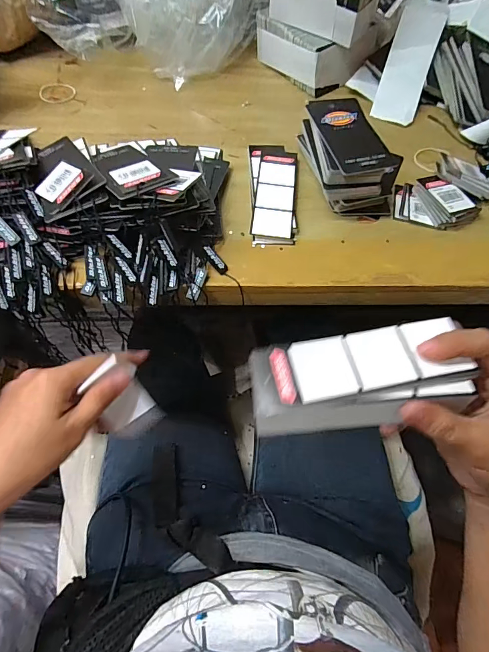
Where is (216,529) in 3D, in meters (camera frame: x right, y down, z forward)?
(-0.026, 0.187, 0.354)

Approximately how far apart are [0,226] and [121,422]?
0.176 metres

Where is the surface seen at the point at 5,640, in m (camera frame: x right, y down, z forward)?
(-0.257, 0.338, 0.413)

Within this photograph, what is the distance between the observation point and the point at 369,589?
33.4cm

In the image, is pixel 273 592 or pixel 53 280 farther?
pixel 53 280

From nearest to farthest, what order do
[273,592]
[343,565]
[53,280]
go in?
[273,592] → [53,280] → [343,565]

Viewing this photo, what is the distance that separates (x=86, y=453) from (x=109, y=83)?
45.7 cm

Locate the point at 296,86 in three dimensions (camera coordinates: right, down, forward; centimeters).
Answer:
(6.4, -29.7, 47.7)

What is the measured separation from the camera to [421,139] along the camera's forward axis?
1.422 feet

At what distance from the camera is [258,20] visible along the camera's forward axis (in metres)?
0.475

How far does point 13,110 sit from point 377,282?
16.88 inches

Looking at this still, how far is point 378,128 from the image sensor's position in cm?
44.4

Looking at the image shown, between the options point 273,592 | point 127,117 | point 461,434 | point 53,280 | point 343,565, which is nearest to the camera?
point 461,434

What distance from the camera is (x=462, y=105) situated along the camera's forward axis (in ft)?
1.437

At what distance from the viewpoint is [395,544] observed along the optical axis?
416mm

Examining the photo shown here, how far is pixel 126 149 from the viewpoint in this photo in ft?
1.171

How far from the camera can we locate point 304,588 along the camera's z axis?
282mm

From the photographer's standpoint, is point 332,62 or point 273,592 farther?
point 332,62

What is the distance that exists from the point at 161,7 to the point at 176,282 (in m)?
0.372

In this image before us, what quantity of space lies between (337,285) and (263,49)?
14.13 inches

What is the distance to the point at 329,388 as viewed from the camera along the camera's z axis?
0.685ft

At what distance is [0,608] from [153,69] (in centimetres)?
66.3

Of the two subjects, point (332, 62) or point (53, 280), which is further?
point (332, 62)
